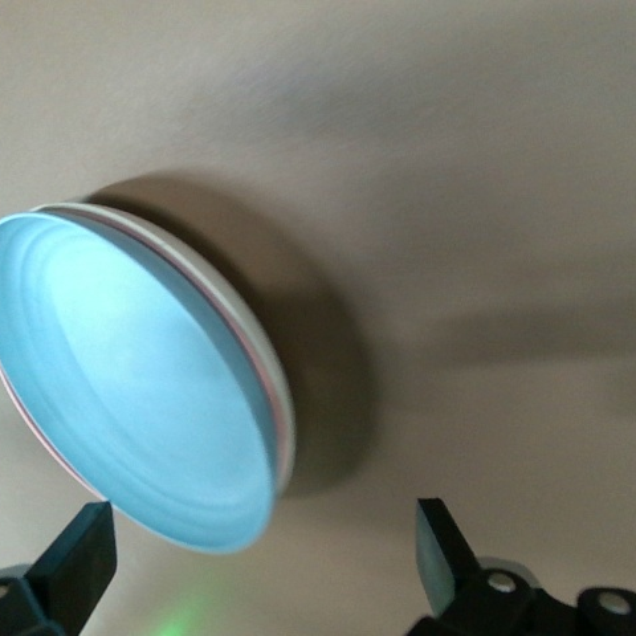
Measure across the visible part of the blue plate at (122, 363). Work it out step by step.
Physical size ≈ 19.8 cm
Edge pixels: (1, 221), (263, 528)
Size in pixels = √((263 − 1)² + (528 − 221)²) = 404 px
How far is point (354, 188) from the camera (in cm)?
19.1
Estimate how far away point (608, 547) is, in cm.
21.4
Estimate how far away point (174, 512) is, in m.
0.326
